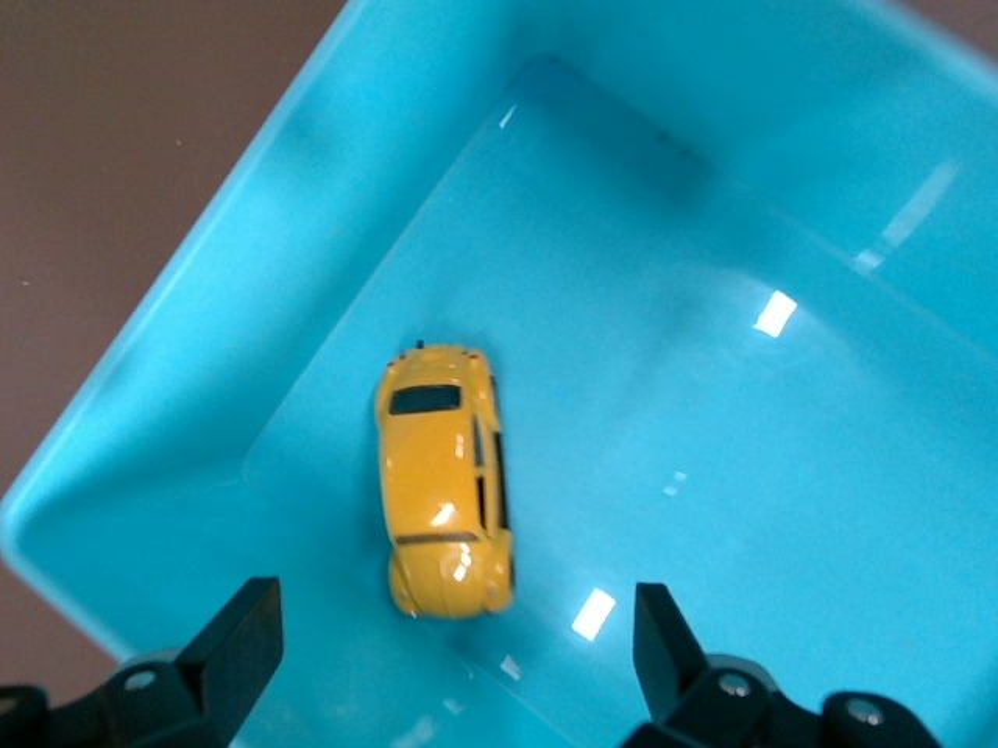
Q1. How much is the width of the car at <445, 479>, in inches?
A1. 1.9

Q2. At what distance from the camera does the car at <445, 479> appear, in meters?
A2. 0.210

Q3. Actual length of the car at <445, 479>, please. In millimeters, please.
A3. 101

